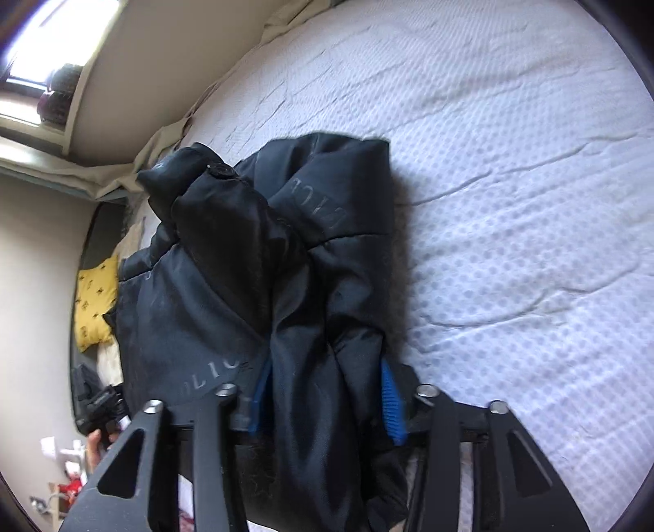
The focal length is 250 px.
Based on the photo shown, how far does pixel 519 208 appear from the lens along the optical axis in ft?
0.339

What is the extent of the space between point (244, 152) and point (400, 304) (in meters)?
0.286

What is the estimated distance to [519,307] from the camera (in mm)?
100

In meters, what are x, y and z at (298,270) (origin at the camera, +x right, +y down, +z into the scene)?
(-0.014, -0.005, 0.115)

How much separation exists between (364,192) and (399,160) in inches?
2.18

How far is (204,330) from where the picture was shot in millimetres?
132

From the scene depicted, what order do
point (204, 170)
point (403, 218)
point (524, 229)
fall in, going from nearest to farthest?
point (524, 229)
point (204, 170)
point (403, 218)

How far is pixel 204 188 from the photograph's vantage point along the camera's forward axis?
0.113 m

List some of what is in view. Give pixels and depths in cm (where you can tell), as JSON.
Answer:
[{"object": "jacket", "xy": [253, 262], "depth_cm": 11.5}, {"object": "bright window", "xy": [36, 53]}, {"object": "bedspread", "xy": [511, 184], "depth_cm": 10.7}]

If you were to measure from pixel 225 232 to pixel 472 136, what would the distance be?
15.9 centimetres

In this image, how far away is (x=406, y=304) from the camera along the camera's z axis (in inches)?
5.29

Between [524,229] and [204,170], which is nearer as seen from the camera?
[524,229]

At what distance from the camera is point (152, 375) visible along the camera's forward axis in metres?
0.148

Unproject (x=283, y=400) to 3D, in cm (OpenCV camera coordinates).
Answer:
(-1.7, 4.6, 8.7)

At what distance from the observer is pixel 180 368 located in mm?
134

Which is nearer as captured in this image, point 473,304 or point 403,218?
point 473,304

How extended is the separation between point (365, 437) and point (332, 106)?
259mm

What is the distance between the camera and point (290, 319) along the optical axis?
0.355 feet
